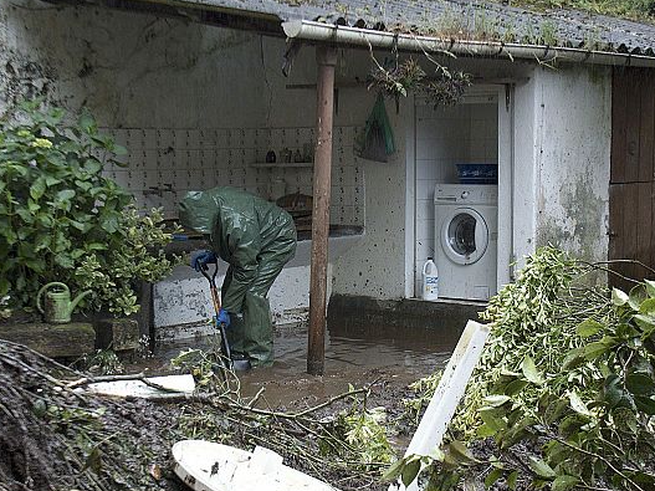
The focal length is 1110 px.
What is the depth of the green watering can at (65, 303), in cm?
795.7
